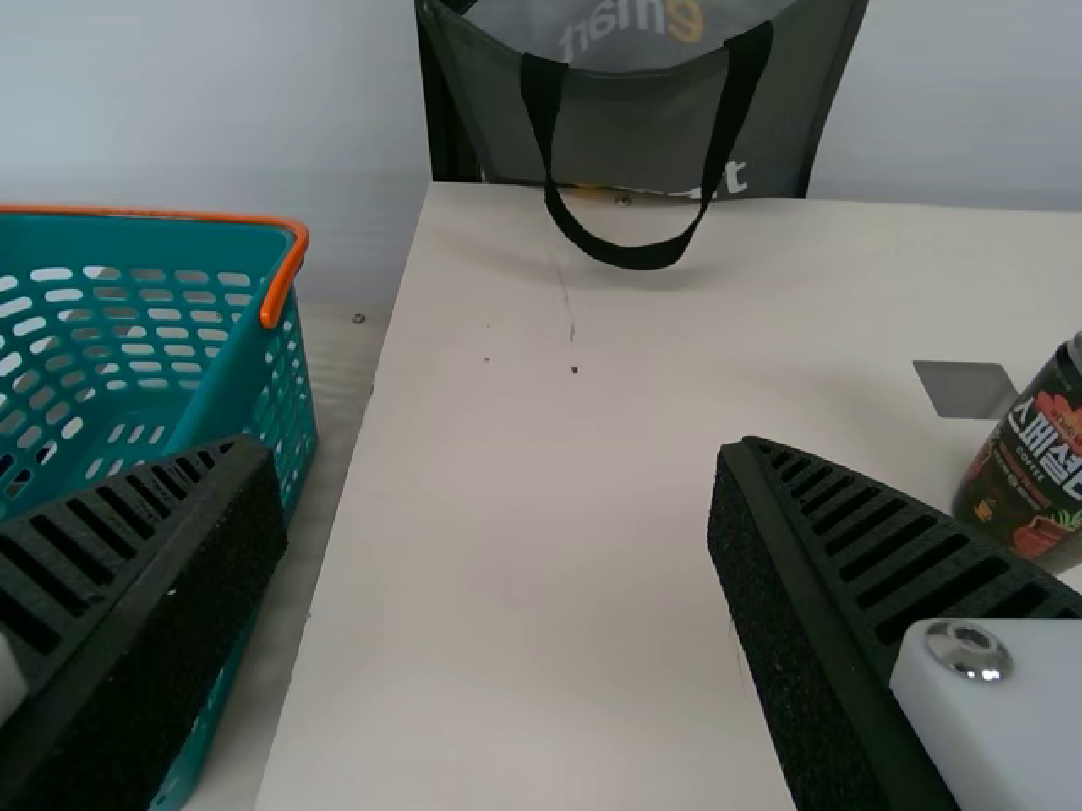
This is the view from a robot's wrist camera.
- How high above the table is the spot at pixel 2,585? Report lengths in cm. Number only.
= 23.7
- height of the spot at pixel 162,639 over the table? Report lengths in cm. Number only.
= 23.1
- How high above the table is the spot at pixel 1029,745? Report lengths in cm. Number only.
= 25.1
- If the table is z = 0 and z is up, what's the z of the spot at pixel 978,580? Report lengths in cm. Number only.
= 23.7
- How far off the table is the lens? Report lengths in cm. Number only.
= 31.0
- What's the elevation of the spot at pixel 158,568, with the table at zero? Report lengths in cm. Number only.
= 23.2
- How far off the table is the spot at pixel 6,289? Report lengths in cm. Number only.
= 0.0
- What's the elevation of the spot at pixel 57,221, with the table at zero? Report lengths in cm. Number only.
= 3.8
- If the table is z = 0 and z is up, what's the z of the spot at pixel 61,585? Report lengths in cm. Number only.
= 23.5
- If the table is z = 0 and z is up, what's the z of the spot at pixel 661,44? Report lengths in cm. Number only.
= 7.5
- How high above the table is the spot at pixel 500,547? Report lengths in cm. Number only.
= 0.0
